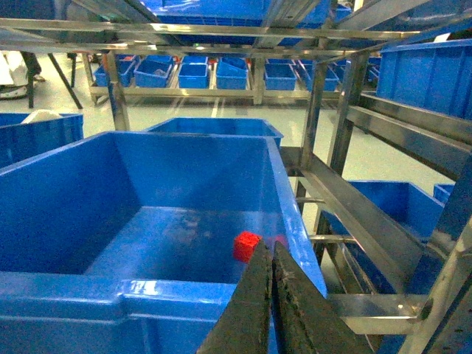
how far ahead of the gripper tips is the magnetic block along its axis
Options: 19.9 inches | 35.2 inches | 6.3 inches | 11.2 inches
11.2 inches
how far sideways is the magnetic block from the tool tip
Left by 0.3 inches
